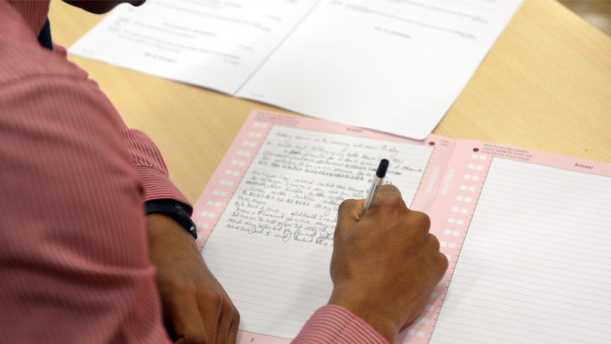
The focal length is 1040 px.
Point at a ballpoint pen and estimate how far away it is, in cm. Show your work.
Pixel: (375, 185)
Edges: (362, 217), (385, 159)
Apparent size = √((385 − 362)² + (217 − 159)²) = 62 px
Physical size ≈ 5.5 cm
Distance from the camera = focal length × physical size / apparent size = 1040 × 5.5 / 62 = 92.3 cm
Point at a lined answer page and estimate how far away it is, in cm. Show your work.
Pixel: (297, 221)
Edges: (235, 304), (360, 138)
Apparent size = √((360 − 235)² + (304 − 138)²) = 208 px
Physical size ≈ 20.4 cm
Distance from the camera = focal length × physical size / apparent size = 1040 × 20.4 / 208 = 102.0 cm
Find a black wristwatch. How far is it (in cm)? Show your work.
Pixel: (172, 213)
Edges: (148, 200), (196, 227)
Apparent size = √((196 − 148)² + (227 − 200)²) = 55 px
Physical size ≈ 5.2 cm
Distance from the camera = focal length × physical size / apparent size = 1040 × 5.2 / 55 = 98.3 cm
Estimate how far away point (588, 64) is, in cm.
112.3
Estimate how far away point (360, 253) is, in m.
0.900
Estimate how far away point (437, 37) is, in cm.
119.5
